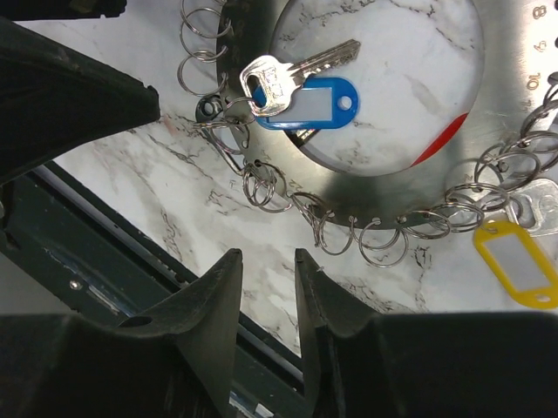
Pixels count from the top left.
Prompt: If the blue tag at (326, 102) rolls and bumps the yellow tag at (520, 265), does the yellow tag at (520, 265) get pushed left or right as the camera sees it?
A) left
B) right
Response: B)

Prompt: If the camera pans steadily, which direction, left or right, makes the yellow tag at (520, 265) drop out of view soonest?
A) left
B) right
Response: A)

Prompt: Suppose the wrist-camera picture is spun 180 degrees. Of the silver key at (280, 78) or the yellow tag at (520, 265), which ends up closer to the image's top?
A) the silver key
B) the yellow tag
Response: B)

